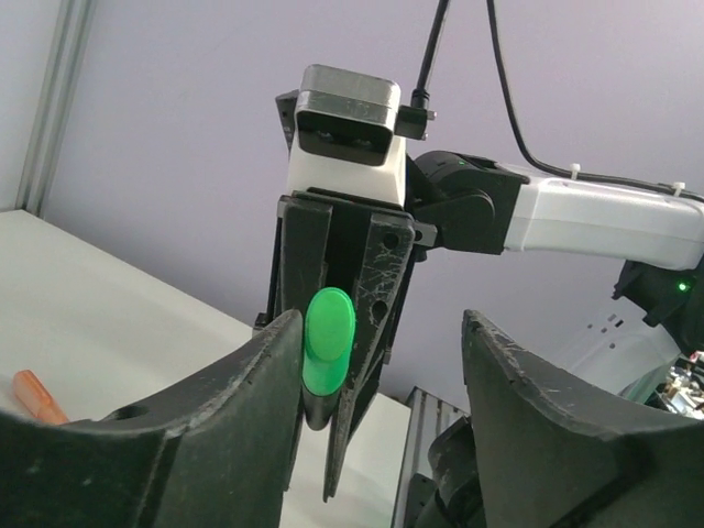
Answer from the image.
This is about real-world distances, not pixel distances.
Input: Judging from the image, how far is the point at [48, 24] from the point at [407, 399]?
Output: 79.7 centimetres.
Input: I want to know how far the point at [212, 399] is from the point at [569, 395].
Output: 6.1 centimetres.
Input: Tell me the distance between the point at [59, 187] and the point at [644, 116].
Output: 92.6 centimetres.
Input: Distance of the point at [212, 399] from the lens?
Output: 8.2 centimetres.
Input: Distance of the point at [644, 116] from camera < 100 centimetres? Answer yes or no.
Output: Yes.
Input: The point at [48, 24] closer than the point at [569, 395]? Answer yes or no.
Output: No.
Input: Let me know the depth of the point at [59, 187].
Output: 82.9 centimetres.
